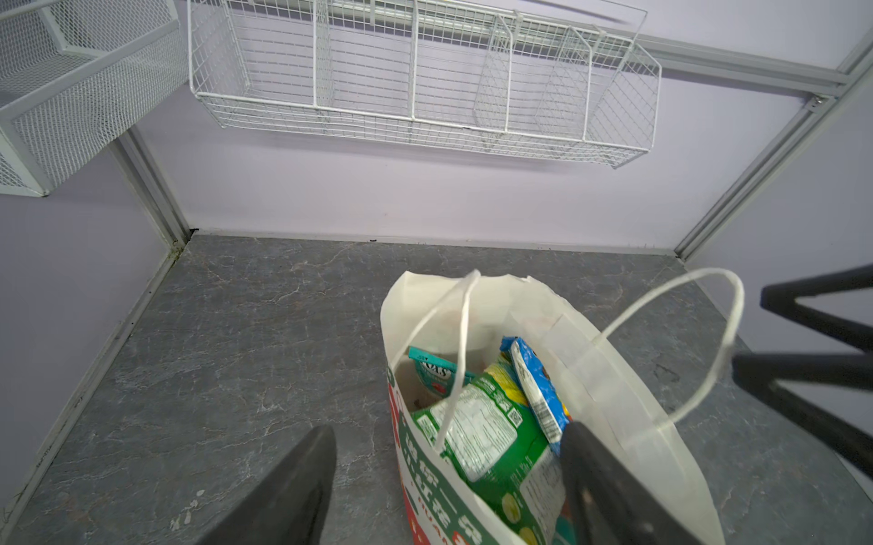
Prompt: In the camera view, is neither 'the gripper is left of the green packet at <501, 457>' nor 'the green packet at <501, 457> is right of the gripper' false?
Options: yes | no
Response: yes

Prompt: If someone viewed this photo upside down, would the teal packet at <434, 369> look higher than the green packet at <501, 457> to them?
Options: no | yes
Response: no

